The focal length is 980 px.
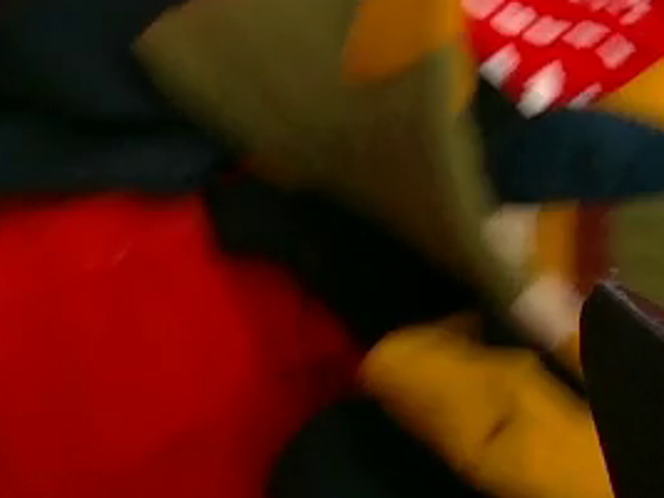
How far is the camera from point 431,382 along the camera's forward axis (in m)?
0.187

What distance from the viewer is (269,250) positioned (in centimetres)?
24.2

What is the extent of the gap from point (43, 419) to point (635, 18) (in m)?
0.229

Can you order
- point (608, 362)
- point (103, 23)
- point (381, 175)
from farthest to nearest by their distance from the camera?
point (103, 23) > point (381, 175) > point (608, 362)

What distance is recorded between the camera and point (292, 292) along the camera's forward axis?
0.248 m

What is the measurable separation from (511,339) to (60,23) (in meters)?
0.160

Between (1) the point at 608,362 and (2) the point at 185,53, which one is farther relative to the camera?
(2) the point at 185,53

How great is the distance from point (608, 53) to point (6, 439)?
210 millimetres

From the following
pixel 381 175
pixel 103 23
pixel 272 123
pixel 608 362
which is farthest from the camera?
pixel 103 23

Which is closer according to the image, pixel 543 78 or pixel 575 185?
pixel 575 185

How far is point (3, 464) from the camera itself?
21.1 centimetres

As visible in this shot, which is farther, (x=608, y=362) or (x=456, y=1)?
(x=456, y=1)

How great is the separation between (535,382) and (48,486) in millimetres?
108

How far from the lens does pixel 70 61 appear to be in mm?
263

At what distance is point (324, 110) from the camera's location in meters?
0.223

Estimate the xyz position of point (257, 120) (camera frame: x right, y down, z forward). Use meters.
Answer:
(-0.019, -0.032, 0.241)

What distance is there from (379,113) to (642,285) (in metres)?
0.071

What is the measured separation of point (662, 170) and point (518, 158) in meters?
0.034

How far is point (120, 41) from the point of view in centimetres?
27.1

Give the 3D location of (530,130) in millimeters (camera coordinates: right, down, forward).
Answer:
(50, -30, 247)

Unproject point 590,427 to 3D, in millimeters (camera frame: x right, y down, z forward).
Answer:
(47, 32, 182)

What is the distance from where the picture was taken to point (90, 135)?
24.9 cm

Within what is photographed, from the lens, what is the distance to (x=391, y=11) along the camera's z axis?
0.198 metres
